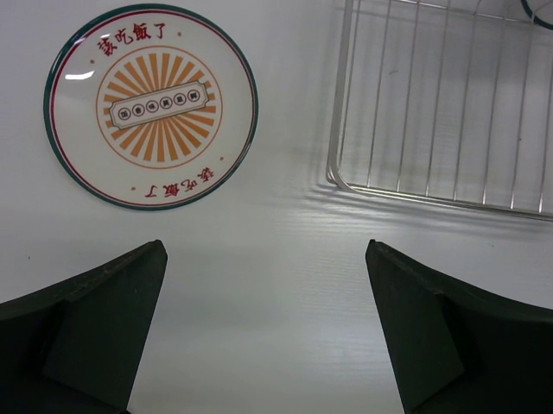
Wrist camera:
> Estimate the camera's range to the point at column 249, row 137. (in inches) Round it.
13 inches
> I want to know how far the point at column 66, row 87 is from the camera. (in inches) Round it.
13 inches
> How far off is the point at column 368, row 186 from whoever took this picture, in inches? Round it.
14 inches
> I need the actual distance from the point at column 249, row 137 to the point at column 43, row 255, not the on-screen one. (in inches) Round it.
9 inches
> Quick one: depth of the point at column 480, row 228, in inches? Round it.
14 inches
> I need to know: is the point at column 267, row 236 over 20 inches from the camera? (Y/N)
N
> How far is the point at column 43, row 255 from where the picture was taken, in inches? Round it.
13 inches
